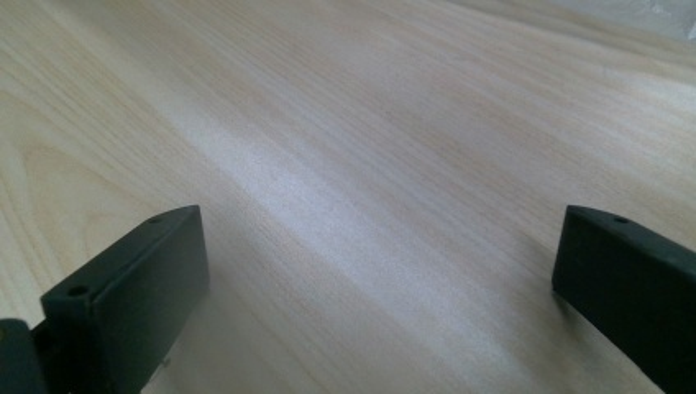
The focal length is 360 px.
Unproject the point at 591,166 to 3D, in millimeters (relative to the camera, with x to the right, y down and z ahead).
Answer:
(78, -10, 113)

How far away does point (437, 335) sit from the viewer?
0.091 meters

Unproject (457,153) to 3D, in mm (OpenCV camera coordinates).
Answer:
(35, -14, 115)

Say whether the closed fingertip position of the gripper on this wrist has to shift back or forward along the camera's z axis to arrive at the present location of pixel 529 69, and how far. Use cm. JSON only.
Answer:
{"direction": "forward", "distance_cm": 2.0}

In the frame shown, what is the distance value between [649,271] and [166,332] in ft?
0.294

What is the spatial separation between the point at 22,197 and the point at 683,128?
214 millimetres

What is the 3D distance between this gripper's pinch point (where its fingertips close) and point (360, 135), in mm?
28

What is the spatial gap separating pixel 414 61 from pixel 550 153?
58 mm

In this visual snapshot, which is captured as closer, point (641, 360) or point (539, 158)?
point (641, 360)

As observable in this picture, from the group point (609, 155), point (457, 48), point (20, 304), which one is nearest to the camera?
point (20, 304)

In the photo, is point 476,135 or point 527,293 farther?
point 476,135

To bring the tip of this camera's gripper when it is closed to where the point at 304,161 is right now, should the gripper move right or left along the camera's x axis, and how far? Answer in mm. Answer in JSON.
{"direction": "left", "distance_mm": 23}

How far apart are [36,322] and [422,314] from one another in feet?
0.315

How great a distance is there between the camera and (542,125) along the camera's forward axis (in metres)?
0.120

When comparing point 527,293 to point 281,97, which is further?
point 281,97

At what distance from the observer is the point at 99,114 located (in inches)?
4.84

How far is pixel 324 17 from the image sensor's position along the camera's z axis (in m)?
0.145

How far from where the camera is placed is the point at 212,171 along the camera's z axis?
112mm

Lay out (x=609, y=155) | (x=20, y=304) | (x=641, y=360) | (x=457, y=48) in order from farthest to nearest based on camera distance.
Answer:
1. (x=457, y=48)
2. (x=609, y=155)
3. (x=20, y=304)
4. (x=641, y=360)

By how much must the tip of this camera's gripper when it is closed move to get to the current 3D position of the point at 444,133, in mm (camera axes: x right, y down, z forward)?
(23, -27, 7)

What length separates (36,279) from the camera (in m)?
0.097

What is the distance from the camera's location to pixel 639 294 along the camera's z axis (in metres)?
0.064

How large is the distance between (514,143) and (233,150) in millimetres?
92

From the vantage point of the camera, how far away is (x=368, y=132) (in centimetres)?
11.9

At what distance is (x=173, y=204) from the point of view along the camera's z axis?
10.8 cm

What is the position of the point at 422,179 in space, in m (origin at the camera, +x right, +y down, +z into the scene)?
(0.023, -0.005, 0.111)

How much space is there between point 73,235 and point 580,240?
13.3 cm
